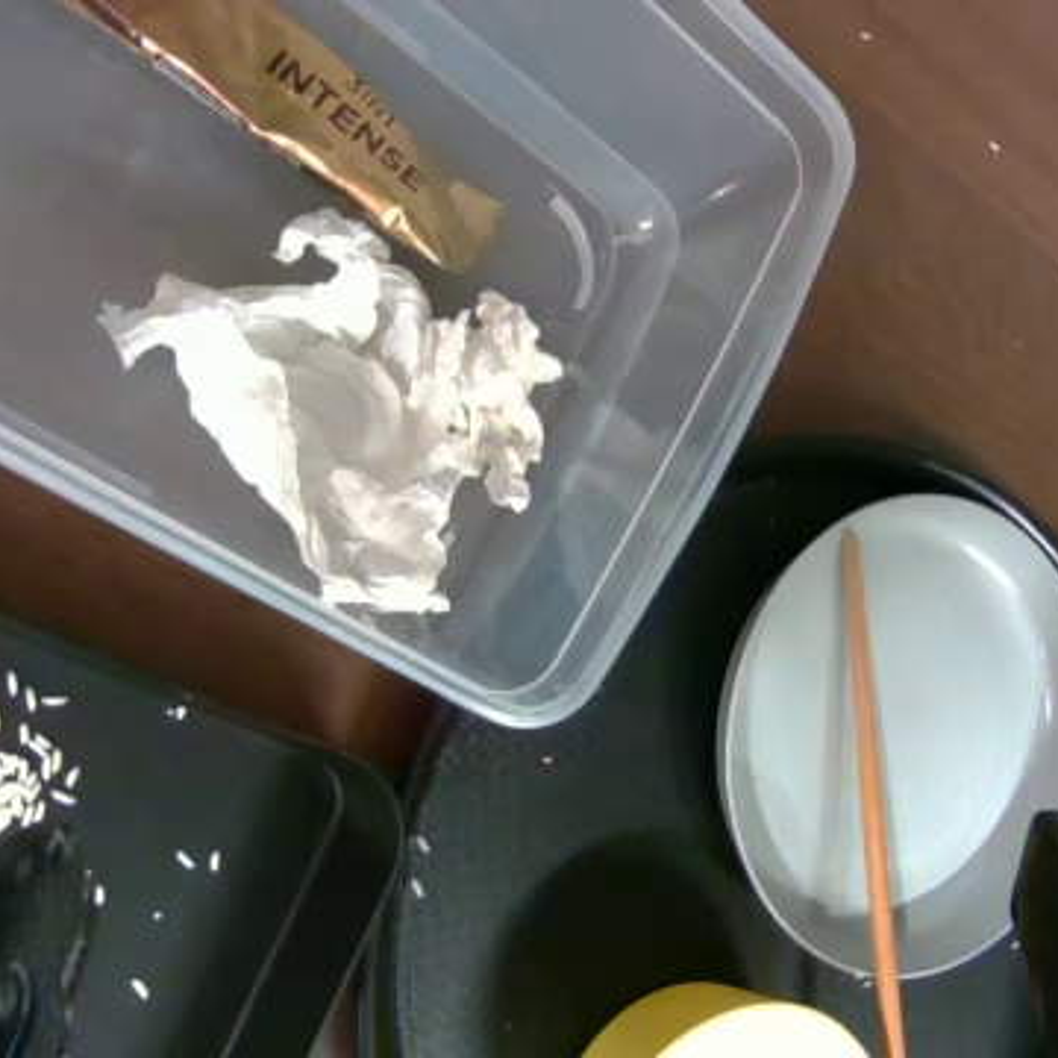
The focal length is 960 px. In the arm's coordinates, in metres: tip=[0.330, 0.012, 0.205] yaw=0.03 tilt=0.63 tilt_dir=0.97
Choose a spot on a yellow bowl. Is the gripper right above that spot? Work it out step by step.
Yellow bowl: pixel (724, 1012)
Going straight down, the gripper lands at: (280, 664)
Offset right in the picture ≈ 0.134 m
Offset up in the picture ≈ -0.111 m
Picture right, in the arm's axes = (cos(yaw), sin(yaw)) = (cos(0.03), sin(0.03)) = (1.000, 0.030)
Picture up, in the arm's axes = (-sin(yaw), cos(yaw)) = (-0.030, 1.000)
Move = offset right · picture right + offset up · picture up = 0.134 · (1.000, 0.030) + (-0.111) · (-0.030, 1.000) = (0.137, -0.107) m
Goal = tip + move = (0.330, 0.012) + (0.137, -0.107) = (0.467, -0.095) m
Distance to move = √(0.137² + (-0.107)²) = 0.174 m
Lined up (within 0.02 m)? 0.174 ≥ 0.02, so no
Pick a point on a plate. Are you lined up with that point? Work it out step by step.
Plate: pixel (985, 665)
Going straight down, the gripper lands at: (280, 664)
Offset right in the picture ≈ 0.291 m
Offset up in the picture ≈ -0.010 m
Picture right, in the arm's axes = (cos(yaw), sin(yaw)) = (cos(0.03), sin(0.03)) = (1.000, 0.030)
Picture up, in the arm's axes = (-sin(yaw), cos(yaw)) = (-0.030, 1.000)
Move = offset right · picture right + offset up · picture up = 0.291 · (1.000, 0.030) + (-0.010) · (-0.030, 1.000) = (0.291, -0.001) m
Goal = tip + move = (0.330, 0.012) + (0.291, -0.001) = (0.621, 0.011) m
Distance to move = √(0.291² + (-0.001)²) = 0.291 m
Lined up (within 0.02 m)? 0.291 ≥ 0.02, so no
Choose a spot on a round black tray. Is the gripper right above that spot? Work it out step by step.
Round black tray: pixel (574, 906)
Going straight down, the gripper lands at: (280, 664)
Offset right in the picture ≈ 0.100 m
Offset up in the picture ≈ -0.087 m
Picture right, in the arm's axes = (cos(yaw), sin(yaw)) = (cos(0.03), sin(0.03)) = (1.000, 0.030)
Picture up, in the arm's axes = (-sin(yaw), cos(yaw)) = (-0.030, 1.000)
Move = offset right · picture right + offset up · picture up = 0.100 · (1.000, 0.030) + (-0.087) · (-0.030, 1.000) = (0.103, -0.084) m
Goal = tip + move = (0.330, 0.012) + (0.103, -0.084) = (0.433, -0.072) m
Distance to move = √(0.103² + (-0.084)²) = 0.133 m
Lined up (within 0.02 m)? 0.133 ≥ 0.02, so no
